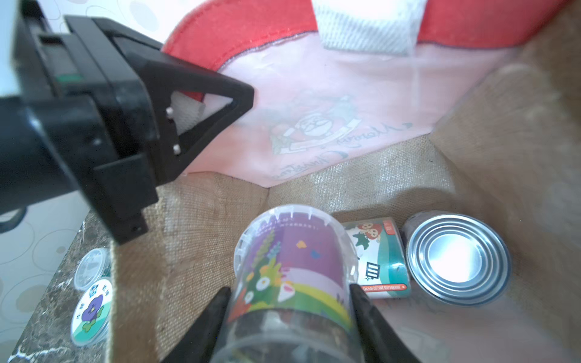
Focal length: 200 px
What's the distance from my viewpoint to the metal-ended jar located at <457, 259> in centimetres? Number only. -> 17.6
What distance separates the surface at <69, 261> from the camera in centimetres? Number only. -> 50.9
For this image, determine the depth of the teal-label jar located at <382, 261>. (Unit: centimetres) Number only. -> 20.8
The surface at <78, 171> — depth in centimetres? Number only. -> 6.5
